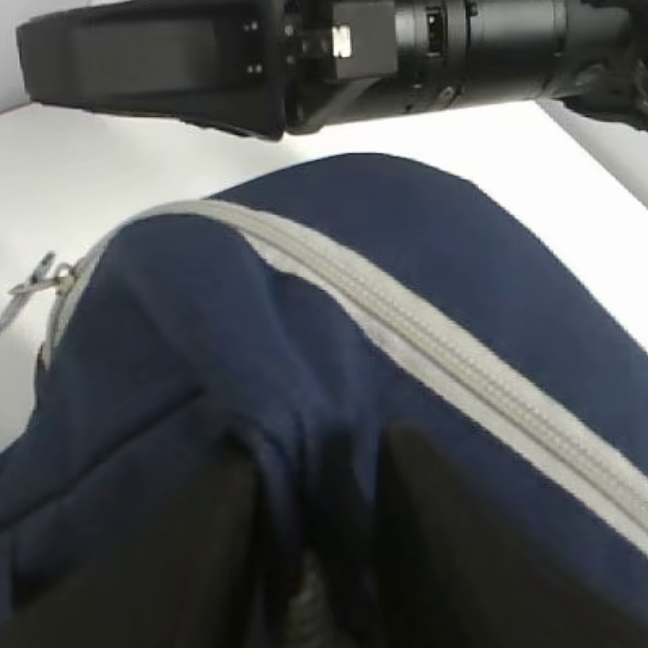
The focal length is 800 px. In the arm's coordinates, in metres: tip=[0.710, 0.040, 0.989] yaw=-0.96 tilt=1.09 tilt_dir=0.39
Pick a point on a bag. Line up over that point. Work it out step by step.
Bag: pixel (508, 596)
Going straight down, the gripper lands at: (330, 516)
Error right in the image ≈ 0.000 m
Error up in the image ≈ -0.024 m
Image right, in the arm's axes = (cos(yaw), sin(yaw)) = (cos(-0.96), sin(-0.96)) = (0.574, -0.819)
Image up, in the arm's axes = (-sin(yaw), cos(yaw)) = (0.819, 0.574)
Move = error right × image right + error up × image up = 0.000 × (0.574, -0.819) + (-0.024) × (0.819, 0.574) = (-0.020, -0.014) m
Goal = tip + move = (0.710, 0.040) + (-0.020, -0.014) = (0.690, 0.026) m
Length of the move = √((-0.020)² + (-0.014)²) = 0.024 m
Lined up before the move (within 0.02 m)? 0.024 ≥ 0.02, so no
